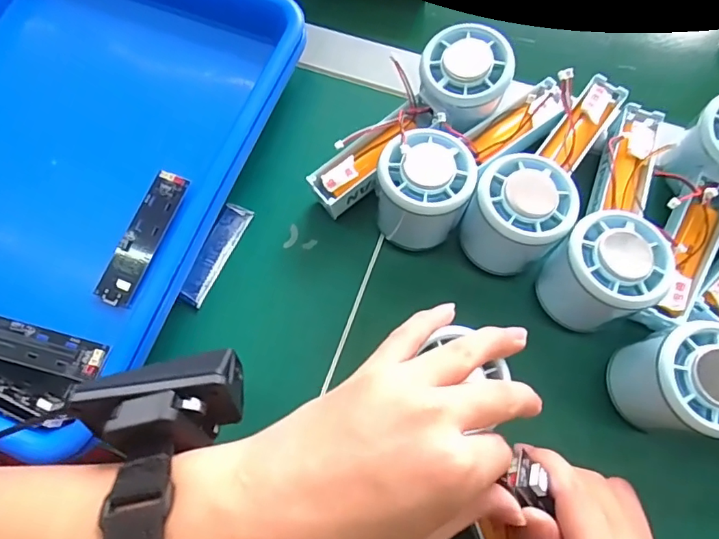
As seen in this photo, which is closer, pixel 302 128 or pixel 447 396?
pixel 447 396

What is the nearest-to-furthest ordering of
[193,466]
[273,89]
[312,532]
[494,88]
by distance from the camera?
1. [312,532]
2. [193,466]
3. [494,88]
4. [273,89]

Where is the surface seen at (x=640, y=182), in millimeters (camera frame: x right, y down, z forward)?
(177, -55, 321)

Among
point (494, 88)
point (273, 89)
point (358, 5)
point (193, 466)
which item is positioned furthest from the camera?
point (358, 5)

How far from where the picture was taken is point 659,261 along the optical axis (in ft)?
0.914

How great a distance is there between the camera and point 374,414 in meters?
0.201

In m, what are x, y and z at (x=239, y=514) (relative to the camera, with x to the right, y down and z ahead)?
(-0.045, 0.090, 0.188)

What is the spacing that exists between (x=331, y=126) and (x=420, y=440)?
0.870 feet

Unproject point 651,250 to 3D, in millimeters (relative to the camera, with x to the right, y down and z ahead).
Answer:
(161, -11, 281)

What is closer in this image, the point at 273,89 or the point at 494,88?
the point at 494,88

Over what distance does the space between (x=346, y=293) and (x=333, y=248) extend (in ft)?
0.108

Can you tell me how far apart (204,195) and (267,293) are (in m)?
0.075

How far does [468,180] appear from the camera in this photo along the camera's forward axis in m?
0.296

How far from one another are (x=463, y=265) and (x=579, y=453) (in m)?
0.139

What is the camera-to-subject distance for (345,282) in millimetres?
340

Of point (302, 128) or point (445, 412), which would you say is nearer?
point (445, 412)

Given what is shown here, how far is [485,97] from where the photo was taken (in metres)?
0.318

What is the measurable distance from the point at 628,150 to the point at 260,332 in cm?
26.4

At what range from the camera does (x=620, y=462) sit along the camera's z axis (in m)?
0.314

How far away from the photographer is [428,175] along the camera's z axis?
0.970 ft

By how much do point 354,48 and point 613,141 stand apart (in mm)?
209

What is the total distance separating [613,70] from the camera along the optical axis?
1.309ft

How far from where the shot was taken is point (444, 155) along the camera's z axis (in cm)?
30.1
